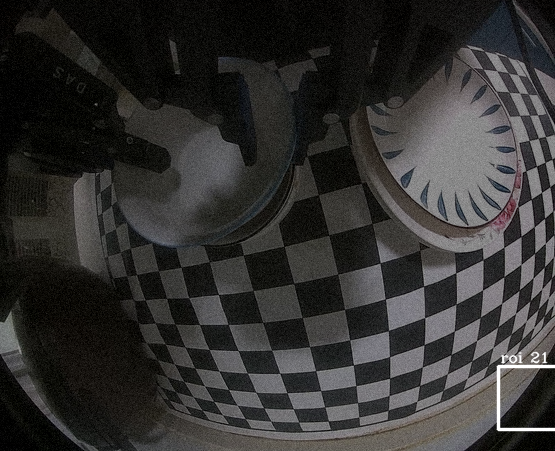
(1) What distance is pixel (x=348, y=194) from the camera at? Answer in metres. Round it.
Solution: about 0.19 metres
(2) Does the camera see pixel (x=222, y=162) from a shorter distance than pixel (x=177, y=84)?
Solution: no
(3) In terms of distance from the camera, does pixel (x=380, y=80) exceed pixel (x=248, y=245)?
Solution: no
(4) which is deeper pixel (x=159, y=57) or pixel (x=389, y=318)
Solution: pixel (x=389, y=318)
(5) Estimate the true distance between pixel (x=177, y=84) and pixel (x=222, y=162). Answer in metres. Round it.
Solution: about 0.09 metres
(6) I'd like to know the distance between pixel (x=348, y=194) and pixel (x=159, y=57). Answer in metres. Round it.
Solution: about 0.18 metres
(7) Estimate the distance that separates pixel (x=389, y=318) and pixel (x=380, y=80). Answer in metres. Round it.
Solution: about 0.21 metres
